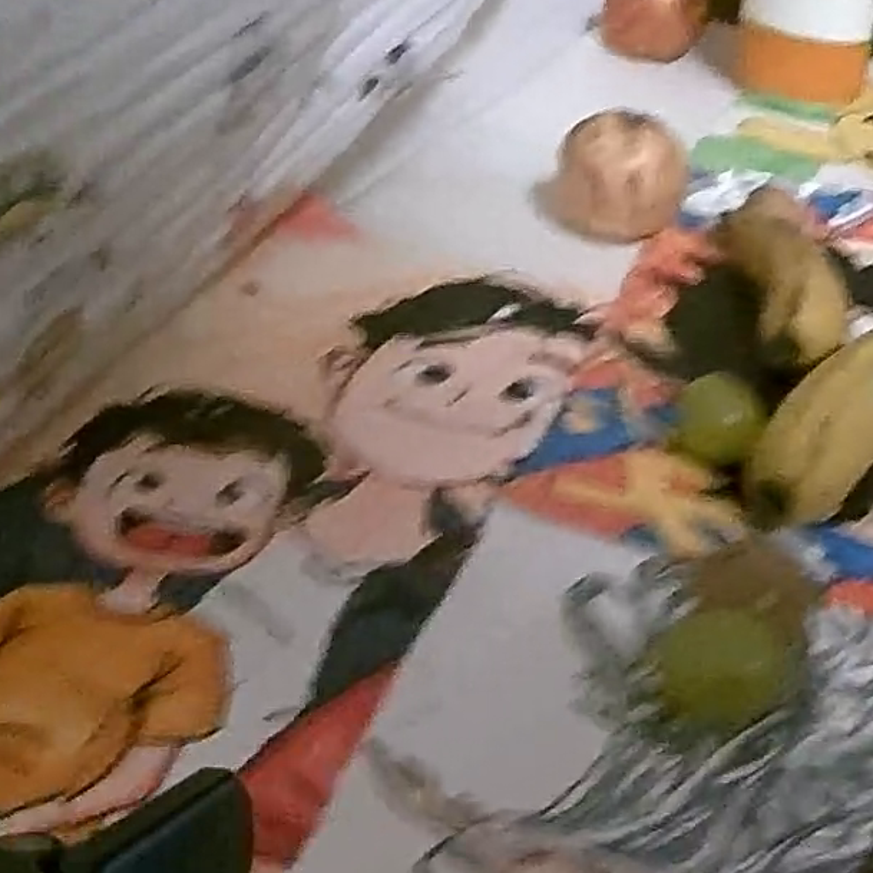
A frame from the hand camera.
### Does the green lime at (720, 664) measure more than 1.6 centimeters in width?
Yes.

### To get the small brown-green round fruit at (720, 417) to the green lime, which way does it have to go in the frame: down or up?
Down.

